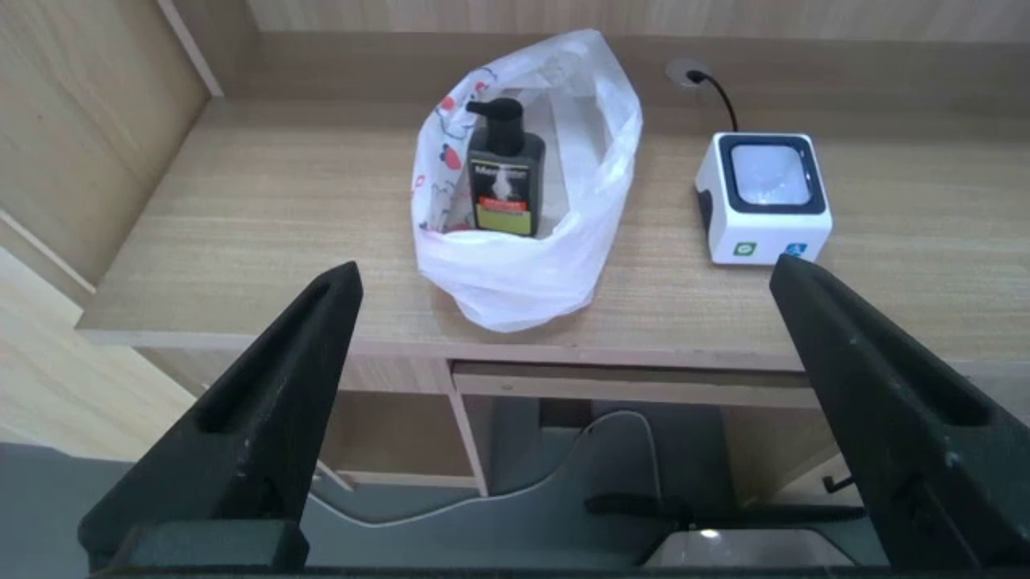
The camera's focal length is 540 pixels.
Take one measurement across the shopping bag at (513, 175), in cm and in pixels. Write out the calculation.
Physical span ~ 18.8 cm
Edge pixels: (415, 159), (628, 194)
Apparent span = sqrt((628 - 415)**2 + (194 - 159)**2) = 216 px
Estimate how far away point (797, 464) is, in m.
0.821
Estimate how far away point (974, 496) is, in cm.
7.1
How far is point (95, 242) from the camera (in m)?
0.514
